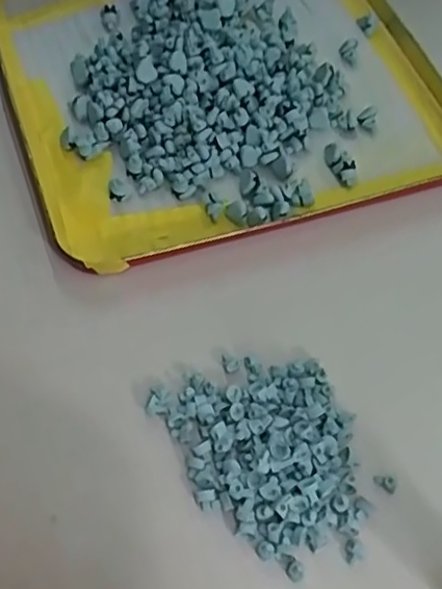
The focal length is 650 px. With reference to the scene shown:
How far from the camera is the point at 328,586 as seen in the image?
251mm

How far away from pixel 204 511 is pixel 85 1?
32.2 cm

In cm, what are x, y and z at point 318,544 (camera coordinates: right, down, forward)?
(3.9, 10.0, 25.6)

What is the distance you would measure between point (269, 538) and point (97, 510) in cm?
7.1

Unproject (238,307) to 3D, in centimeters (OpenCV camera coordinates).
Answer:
(0.8, 0.6, 30.8)

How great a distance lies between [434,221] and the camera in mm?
344

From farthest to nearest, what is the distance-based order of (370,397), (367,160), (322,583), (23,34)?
(23,34) → (367,160) → (370,397) → (322,583)

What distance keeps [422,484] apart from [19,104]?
0.282 metres

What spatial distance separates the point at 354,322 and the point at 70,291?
0.450 ft

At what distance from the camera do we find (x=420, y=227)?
1.116 ft

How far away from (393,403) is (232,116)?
0.560ft

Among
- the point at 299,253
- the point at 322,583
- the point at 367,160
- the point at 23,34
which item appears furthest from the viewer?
the point at 23,34

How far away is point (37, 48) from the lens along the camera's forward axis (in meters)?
0.406

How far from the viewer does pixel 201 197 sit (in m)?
0.335

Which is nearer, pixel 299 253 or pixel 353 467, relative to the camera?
pixel 353 467

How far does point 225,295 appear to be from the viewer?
1.020 ft

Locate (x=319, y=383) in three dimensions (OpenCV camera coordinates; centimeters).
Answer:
(4.4, 4.0, 29.0)

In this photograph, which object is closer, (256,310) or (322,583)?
(322,583)

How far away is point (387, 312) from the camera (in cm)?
31.3

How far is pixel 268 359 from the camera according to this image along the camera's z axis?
29.5 centimetres

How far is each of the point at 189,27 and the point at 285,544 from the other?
28.2 centimetres

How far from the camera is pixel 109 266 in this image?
1.014 feet
